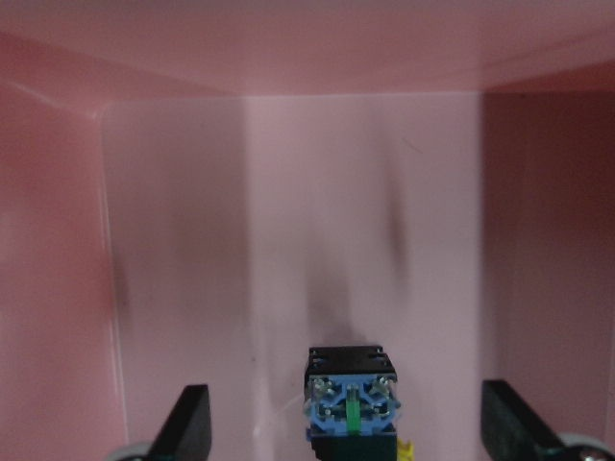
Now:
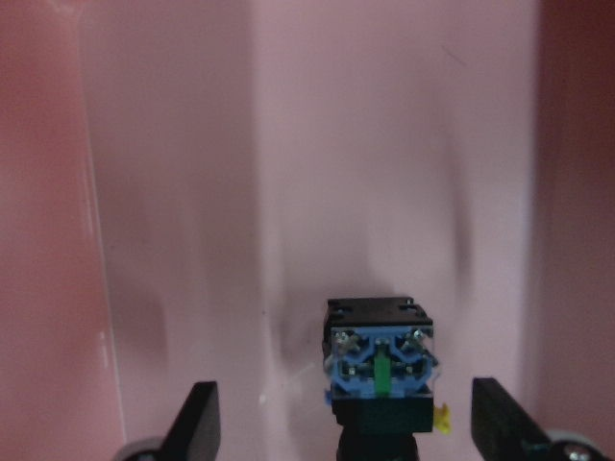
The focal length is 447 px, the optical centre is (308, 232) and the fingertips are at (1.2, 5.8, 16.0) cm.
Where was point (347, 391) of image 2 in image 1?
[323, 429]
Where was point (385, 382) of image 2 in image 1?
[356, 422]
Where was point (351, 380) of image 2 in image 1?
[326, 420]
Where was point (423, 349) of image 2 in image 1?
[387, 393]
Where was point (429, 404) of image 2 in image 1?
[393, 441]
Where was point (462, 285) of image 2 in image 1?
[422, 337]
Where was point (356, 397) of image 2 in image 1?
[332, 434]
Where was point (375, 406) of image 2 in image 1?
[347, 443]
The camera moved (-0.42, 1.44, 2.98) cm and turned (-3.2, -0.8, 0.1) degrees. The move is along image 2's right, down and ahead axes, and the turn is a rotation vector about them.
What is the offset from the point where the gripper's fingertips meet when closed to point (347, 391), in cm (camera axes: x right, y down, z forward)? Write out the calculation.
Match in image 1: (323, 429)
Lens distortion: small
Corrected for the turn = (323, 429) rotated by (3.2, 0.8, -0.1) degrees = (329, 400)
Parallax in x = 329 - 347 = -18 px
Pixels from centre = 329 - 308 = 21 px
Depth = (focal length × move right - pixels from centre × move ahead) / parallax = (447 × (-0.42) - 21 × 2.98) / (-18) = (-187.74 - 62.58) / (-18) = -250.32 / (-18) = 13.9 cm
Right of the camera = (x - centre x) × depth / focal length = (347 - 308) × 13.9 / 447 = 1.2 cm
Down from the camera = (y - centre y) × depth / focal length = (391 - 232) × 13.9 / 447 = 4.9 cm
From the fingertips = (right, down, depth) - fingertips = (1.2, 4.9, 13.9) - (1.2, 5.8, 16.0) = (0.0, -0.9, -2.1) cm
Would closing now pinch that exact spot? maybe
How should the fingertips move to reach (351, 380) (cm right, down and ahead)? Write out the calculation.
Match in image 1: (326, 420)
Lens distortion: small
Corrected for the turn = (326, 420) rotated by (3.2, 0.8, -0.1) degrees = (332, 391)
Parallax in x = 332 - 351 = -19 px
Pixels from centre = 332 - 308 = 24 px
Depth = (focal length × move right - pixels from centre × move ahead) / parallax = (447 × (-0.42) - 24 × 2.98) / (-19) = (-187.74 - 71.52) / (-19) = -259.26 / (-19) = 13.6 cm
Right of the camera = (x - centre x) × depth / focal length = (351 - 308) × 13.6 / 447 = 1.3 cm
Down from the camera = (y - centre y) × depth / focal length = (380 - 232) × 13.6 / 447 = 4.5 cm
From the fingertips = (right, down, depth) - fingertips = (1.3, 4.5, 13.6) - (1.2, 5.8, 16.0) = (0.1, -1.3, -2.4) cm
Would closing now pinch that exact spot? maybe
